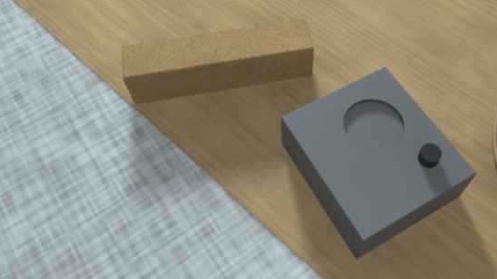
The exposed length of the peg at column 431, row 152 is 0.8 cm.
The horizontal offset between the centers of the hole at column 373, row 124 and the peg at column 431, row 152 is 3.9 cm.
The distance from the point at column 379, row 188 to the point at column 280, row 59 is 12.0 cm.
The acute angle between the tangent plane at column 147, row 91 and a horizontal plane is 90°.
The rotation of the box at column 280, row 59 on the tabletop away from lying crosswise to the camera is 9°.
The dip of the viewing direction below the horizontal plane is 61°.
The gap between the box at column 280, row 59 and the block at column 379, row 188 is 4.0 cm.
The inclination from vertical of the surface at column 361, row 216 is 90°.
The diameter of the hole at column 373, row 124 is 3.9 cm.
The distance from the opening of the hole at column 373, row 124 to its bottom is 0.4 cm.
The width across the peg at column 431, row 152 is 1.3 cm.
